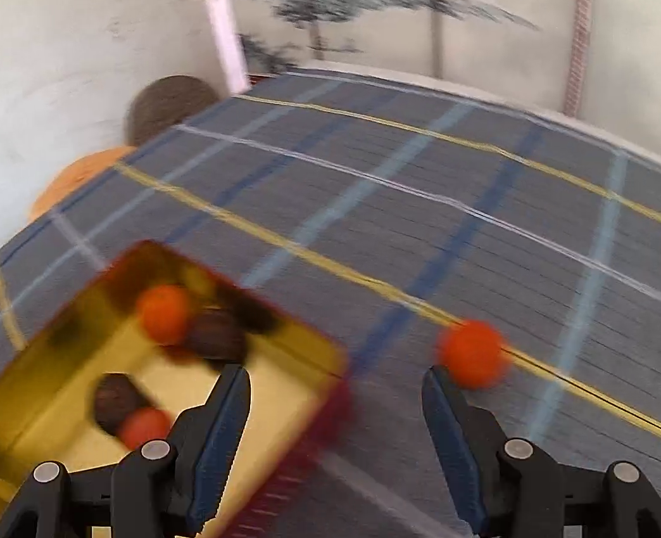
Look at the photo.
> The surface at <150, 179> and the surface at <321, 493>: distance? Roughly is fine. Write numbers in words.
Three hundred eighty-three millimetres
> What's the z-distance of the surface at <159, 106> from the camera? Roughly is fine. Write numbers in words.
One thousand four hundred thirty-two millimetres
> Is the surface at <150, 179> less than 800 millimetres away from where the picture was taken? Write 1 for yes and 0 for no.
1
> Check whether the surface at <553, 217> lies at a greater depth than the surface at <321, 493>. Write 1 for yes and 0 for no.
1
